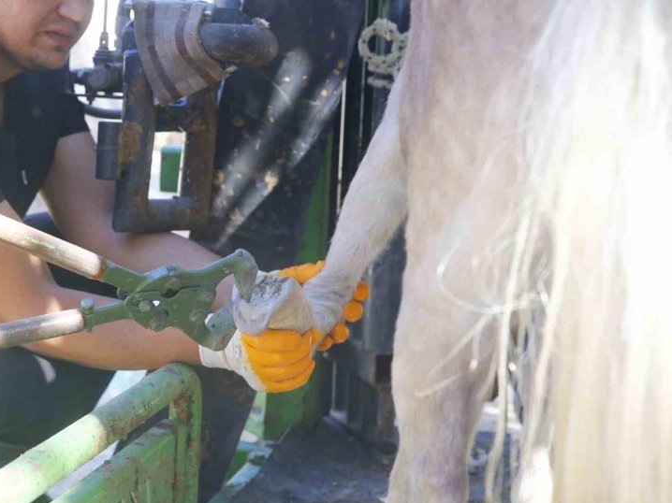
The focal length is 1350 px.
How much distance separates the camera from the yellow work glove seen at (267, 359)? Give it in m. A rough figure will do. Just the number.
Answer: 2.3
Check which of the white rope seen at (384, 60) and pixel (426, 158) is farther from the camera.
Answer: white rope seen at (384, 60)
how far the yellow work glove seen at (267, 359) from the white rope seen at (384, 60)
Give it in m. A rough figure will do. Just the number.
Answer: 0.8
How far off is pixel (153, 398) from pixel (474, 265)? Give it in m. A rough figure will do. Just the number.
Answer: 0.7
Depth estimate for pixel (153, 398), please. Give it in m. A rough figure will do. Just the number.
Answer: 2.3
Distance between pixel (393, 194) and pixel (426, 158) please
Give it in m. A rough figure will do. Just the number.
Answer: 0.3
